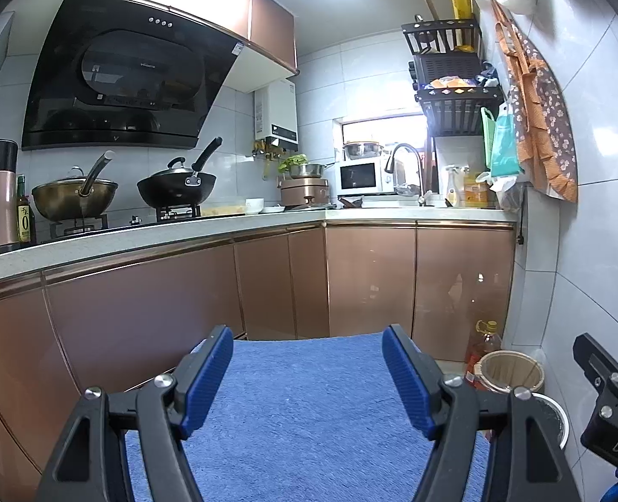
**ok so the microwave at (x=361, y=178) and point (x=269, y=228), which one is further away from the camera in this shot**
microwave at (x=361, y=178)

**Estimate how far from the lens the brown cabinets at (x=372, y=278) is. Use centimeters. Just the number.**
119.8

**I want to know how far the brown cabinets at (x=372, y=278) is from the microwave at (x=361, y=178). Use centimeters. Just the number.**
78.3

**Would you say point (x=247, y=65) or the blue towel at (x=312, y=432) is farther from the camera?**
point (x=247, y=65)

**which of the oil bottle at (x=485, y=340) and point (x=169, y=153) does the camera see from farther away**
point (x=169, y=153)

